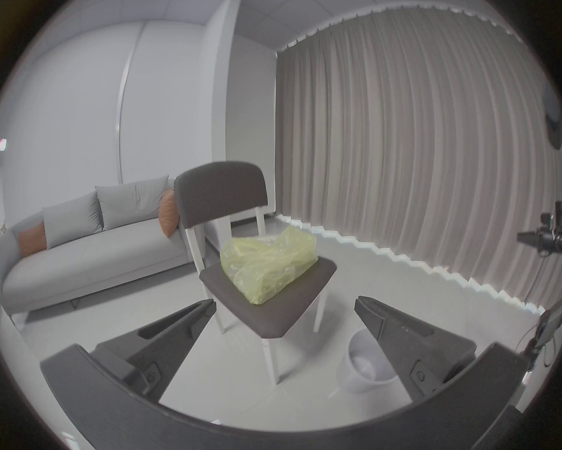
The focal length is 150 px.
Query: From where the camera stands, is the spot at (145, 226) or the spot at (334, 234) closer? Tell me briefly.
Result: Closer: the spot at (145, 226)
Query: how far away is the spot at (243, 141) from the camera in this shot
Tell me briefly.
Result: About 6.1 ft from the camera.
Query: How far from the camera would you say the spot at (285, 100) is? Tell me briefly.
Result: Depth: 6.0 ft.
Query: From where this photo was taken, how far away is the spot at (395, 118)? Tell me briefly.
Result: 3.3 ft.
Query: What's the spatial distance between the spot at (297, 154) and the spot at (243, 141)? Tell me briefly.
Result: Around 2.5 ft, point to point.
